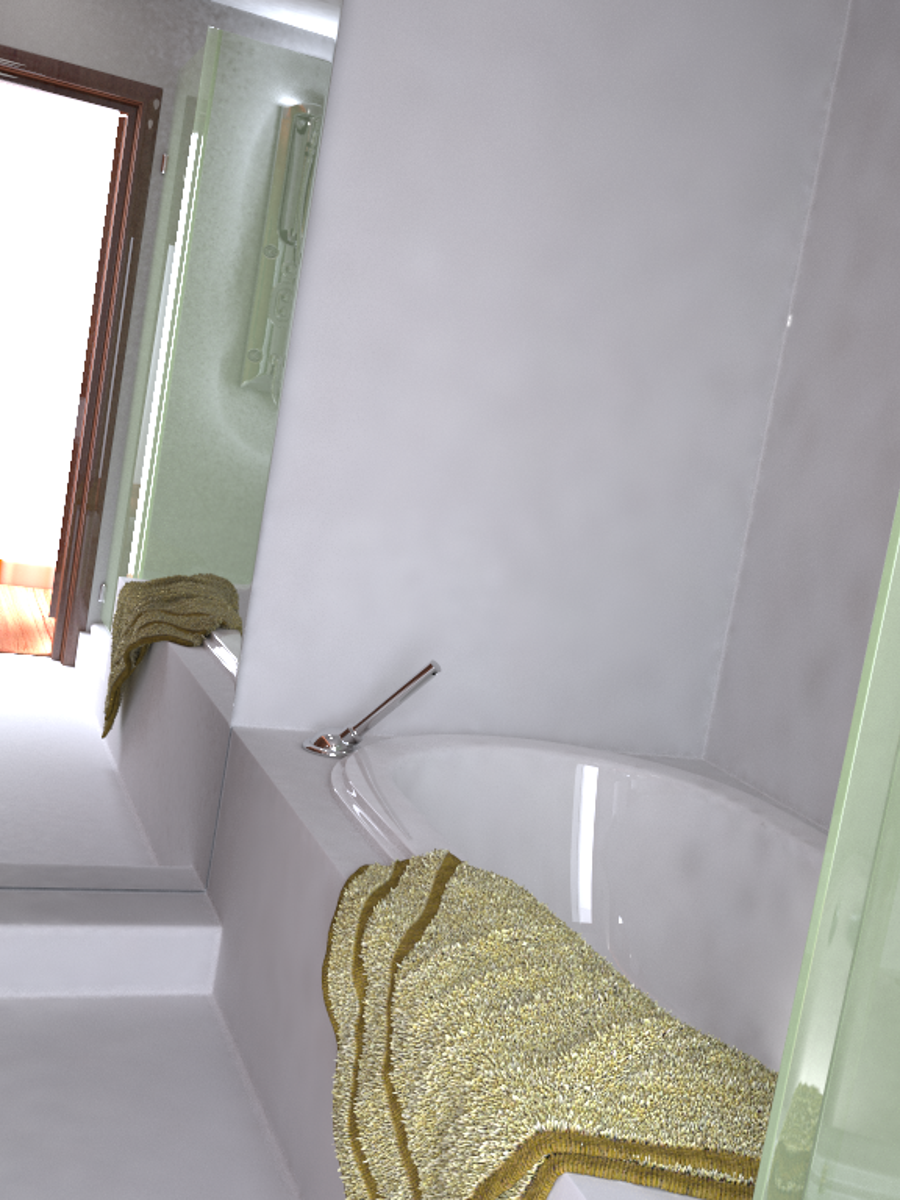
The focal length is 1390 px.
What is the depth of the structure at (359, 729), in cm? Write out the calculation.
Edge pixels: (310, 752), (440, 667)
Real span ~ 28.7 cm
Span in pixels = sqrt((440 - 310)**2 + (752 - 667)**2) = 155 px
Depth = focal length * real span / span in pixels = 1390 * 28.7 / 155 = 257.4 cm
